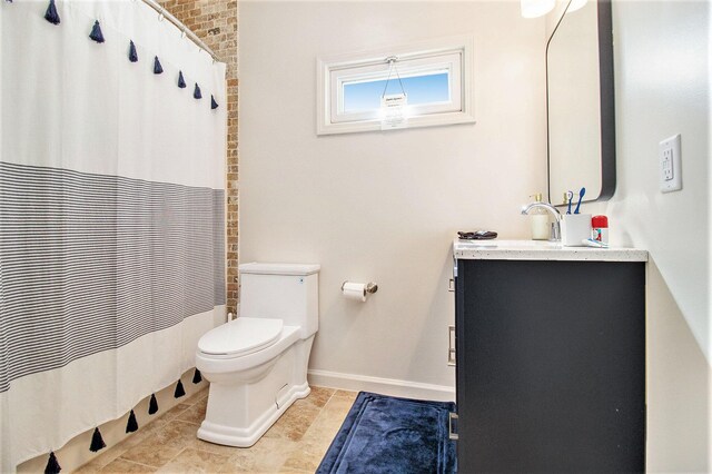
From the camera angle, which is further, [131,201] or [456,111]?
[456,111]

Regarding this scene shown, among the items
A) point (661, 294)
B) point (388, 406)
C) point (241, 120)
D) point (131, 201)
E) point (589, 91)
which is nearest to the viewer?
point (661, 294)

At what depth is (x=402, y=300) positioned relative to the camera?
2.08 meters

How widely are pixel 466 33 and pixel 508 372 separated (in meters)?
1.83

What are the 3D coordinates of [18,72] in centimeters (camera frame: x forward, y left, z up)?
(121, 119, 58)

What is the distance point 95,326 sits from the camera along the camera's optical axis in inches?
57.3

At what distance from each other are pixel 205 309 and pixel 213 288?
143 mm

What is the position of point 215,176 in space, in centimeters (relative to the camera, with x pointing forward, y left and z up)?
(226, 93, 40)

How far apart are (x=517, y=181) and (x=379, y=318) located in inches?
44.2

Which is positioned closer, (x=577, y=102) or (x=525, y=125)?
(x=577, y=102)

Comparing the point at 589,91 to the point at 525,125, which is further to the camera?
the point at 525,125

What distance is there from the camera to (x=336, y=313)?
7.22ft

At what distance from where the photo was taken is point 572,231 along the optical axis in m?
1.19

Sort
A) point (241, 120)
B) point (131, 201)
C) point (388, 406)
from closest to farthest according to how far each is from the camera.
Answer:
1. point (131, 201)
2. point (388, 406)
3. point (241, 120)

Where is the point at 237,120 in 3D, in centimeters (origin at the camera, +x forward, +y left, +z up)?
(241, 83, 82)

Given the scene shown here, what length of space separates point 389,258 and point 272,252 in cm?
81

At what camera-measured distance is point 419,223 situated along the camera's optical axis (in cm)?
205

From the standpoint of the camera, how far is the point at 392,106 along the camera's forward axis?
6.85ft

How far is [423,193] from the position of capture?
2.04 m

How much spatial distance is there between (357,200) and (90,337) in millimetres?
1479

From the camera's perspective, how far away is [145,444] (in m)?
1.63

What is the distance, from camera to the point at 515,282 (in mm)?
1030

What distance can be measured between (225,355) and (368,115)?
1583 millimetres
